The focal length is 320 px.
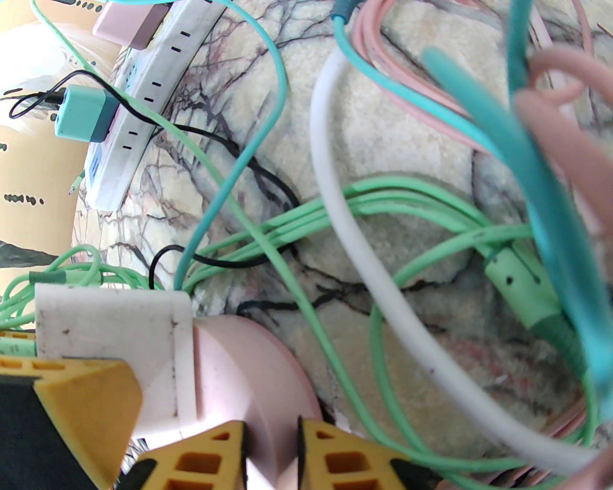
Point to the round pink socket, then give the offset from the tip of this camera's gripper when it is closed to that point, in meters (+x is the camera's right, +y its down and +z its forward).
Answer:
[244, 368], offset (-0.012, -0.011, 0.006)

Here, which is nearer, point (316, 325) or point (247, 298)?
point (316, 325)

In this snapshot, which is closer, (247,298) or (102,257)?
(247,298)

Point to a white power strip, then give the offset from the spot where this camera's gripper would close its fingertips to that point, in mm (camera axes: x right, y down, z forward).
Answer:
(141,87), offset (-96, -161, 98)

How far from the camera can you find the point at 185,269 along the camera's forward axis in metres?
0.149

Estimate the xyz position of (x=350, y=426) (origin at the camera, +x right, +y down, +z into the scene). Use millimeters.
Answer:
(26, 62, 97)

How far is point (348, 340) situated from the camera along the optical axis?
10.1 cm

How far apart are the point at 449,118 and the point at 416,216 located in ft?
0.103

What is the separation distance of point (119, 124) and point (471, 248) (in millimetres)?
229

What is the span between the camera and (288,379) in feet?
0.338

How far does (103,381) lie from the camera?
0.071m

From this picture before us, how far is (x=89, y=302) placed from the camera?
8.4 cm

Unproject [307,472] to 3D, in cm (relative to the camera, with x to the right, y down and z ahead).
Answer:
(0.7, 5.2, 6.0)

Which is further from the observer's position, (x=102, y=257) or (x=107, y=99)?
(x=102, y=257)

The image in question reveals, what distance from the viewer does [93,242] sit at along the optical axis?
32.0 centimetres

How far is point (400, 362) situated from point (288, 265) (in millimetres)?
55

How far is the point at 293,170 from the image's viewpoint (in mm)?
122

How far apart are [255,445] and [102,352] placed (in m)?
0.056

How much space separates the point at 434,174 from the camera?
84mm
